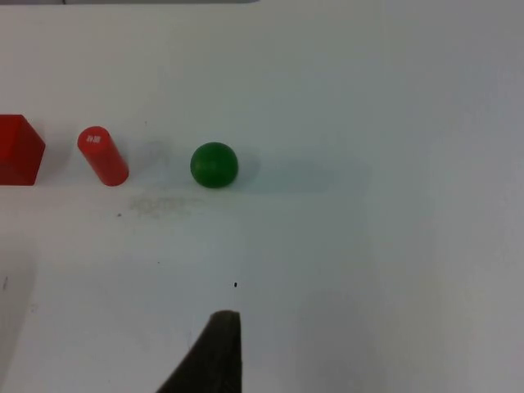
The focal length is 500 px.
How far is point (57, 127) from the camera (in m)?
0.525
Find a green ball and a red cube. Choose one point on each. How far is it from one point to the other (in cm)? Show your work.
Green ball: at (214, 161), depth ≈ 45.1 cm
Red cube: at (22, 146), depth ≈ 47.1 cm
Offset across the image ≈ 18.1 cm
Depth offset = 47.1 - 45.1 = 2.0 cm
Total distance = √(offset across the image² + depth offset²) = √(18.1² + 2.0²) = 18.2 cm
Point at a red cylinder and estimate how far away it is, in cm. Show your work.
Position in the image: (97, 146)
Opposite edges: (90, 164), (116, 148)
Size in pixels = √((116 - 90)² + (164 - 148)²) = 31 px
Actual size ≈ 2.7 cm
Distance = focal length × actual size / size in pixels = 500 × 2.7 / 31 = 43.5 cm
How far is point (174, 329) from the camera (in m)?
0.418
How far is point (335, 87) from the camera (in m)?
0.534
